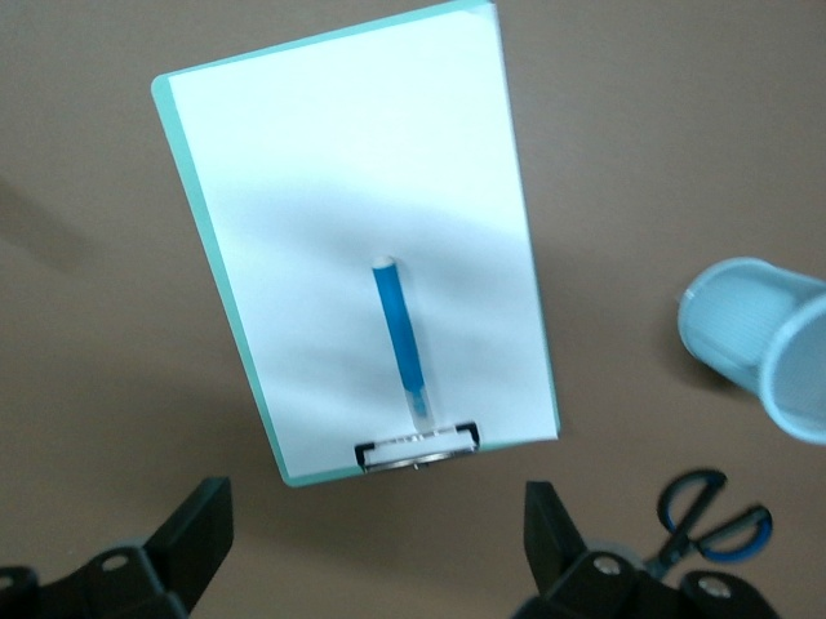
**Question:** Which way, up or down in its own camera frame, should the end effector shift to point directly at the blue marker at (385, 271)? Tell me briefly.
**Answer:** Shift up, then it points at the blue marker.

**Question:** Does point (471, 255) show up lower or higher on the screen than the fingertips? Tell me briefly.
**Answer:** Point (471, 255) is higher in the picture.

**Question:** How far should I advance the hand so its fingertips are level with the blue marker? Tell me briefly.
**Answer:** Still 186 mm.

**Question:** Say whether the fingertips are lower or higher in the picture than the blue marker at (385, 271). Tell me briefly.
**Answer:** In the picture, the fingertips appear lower than the blue marker at (385, 271).

